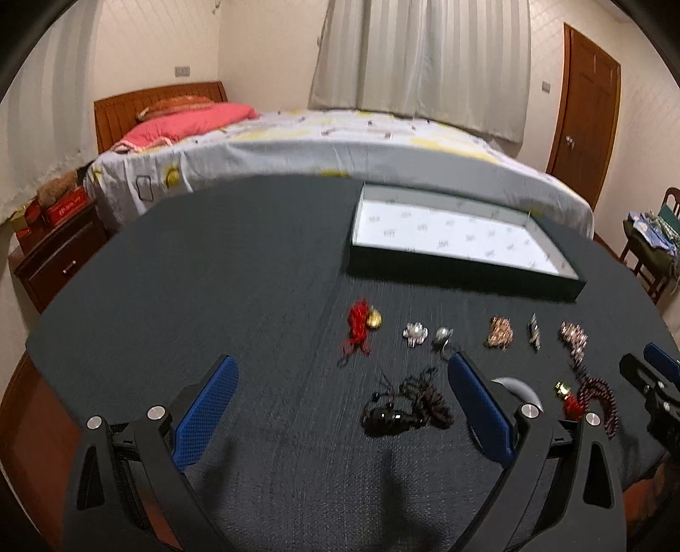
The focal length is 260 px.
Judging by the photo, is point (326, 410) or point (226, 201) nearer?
point (326, 410)

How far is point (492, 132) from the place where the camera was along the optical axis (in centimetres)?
151.5

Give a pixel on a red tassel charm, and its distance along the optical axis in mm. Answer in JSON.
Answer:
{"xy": [359, 325], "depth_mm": 218}

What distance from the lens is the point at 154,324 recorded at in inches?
8.40

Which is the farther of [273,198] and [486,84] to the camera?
[486,84]

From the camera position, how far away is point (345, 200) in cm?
46.3

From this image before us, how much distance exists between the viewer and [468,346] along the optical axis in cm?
21.2

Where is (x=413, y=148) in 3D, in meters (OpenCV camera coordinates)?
(0.180, -0.347, 0.583)

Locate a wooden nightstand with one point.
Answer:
(55, 254)

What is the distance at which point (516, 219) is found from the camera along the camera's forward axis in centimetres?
41.0

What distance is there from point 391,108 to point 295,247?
5.962 feet

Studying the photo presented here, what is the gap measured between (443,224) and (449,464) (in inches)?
13.69

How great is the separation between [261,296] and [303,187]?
13.60 inches

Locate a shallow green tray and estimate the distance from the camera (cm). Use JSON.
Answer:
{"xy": [459, 271], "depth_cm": 26.4}

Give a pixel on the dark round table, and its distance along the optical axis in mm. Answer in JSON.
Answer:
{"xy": [213, 297], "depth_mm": 250}

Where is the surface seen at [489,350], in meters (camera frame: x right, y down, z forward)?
(0.136, 0.061, 0.209)

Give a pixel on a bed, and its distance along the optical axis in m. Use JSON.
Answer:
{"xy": [340, 144], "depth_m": 0.610}

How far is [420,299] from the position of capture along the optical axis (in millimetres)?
259

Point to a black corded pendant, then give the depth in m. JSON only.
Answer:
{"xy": [404, 410], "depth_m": 0.169}

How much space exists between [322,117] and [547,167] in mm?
1957

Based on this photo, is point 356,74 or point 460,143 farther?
point 356,74

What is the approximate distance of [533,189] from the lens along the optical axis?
552 mm

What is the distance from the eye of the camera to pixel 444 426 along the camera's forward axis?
0.157 meters
